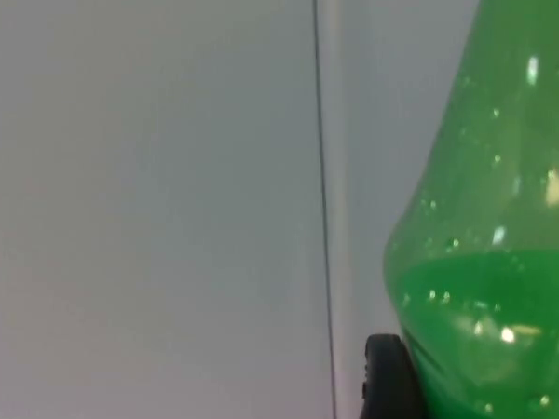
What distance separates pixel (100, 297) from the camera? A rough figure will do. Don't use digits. sixteen inches
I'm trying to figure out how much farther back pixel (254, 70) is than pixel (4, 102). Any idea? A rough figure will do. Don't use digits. two inches
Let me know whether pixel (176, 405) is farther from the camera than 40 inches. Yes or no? no
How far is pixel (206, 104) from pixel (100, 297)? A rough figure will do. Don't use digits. six inches
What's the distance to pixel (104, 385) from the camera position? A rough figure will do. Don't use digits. sixteen inches
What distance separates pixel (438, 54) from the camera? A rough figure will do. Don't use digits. fifteen inches
